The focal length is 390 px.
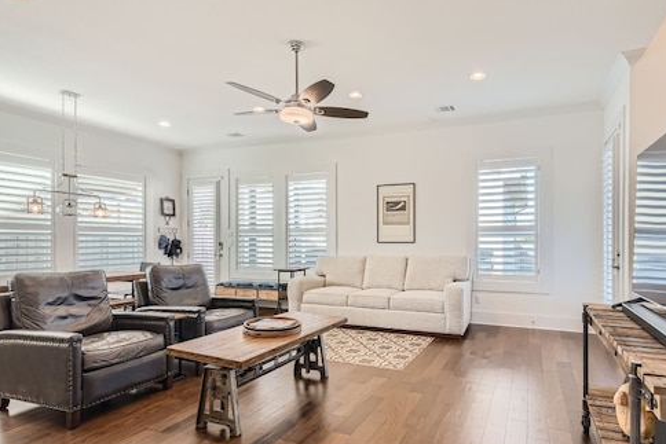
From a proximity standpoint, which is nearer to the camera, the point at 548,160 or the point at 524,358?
the point at 524,358

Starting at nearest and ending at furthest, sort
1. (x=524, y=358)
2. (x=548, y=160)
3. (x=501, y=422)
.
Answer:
(x=501, y=422)
(x=524, y=358)
(x=548, y=160)

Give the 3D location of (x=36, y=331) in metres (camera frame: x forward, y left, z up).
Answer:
(2.71, 1.91, -0.73)

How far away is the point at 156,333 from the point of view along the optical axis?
317 cm

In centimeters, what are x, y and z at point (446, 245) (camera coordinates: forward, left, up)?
(534, -162, -33)

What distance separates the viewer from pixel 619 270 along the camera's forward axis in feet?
11.0

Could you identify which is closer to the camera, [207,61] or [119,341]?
[119,341]

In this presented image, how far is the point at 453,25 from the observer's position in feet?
9.75

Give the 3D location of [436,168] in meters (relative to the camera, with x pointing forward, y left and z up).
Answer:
(5.47, -1.50, 0.76)

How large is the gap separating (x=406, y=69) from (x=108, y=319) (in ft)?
11.2

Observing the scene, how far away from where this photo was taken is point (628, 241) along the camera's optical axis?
3145mm

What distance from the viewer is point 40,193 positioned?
5667 mm

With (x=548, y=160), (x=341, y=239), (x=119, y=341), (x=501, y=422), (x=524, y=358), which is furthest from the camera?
(x=341, y=239)

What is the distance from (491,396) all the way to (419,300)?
1891 millimetres

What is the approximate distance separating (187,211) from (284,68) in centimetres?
449

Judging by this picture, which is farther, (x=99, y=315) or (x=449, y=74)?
(x=449, y=74)

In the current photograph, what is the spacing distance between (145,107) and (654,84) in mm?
5506

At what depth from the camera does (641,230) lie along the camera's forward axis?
192cm

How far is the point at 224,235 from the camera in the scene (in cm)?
723

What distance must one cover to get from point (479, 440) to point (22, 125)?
6.43 m

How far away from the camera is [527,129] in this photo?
490 centimetres

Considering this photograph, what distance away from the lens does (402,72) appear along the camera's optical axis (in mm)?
3859

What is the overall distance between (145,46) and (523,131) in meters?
4.30
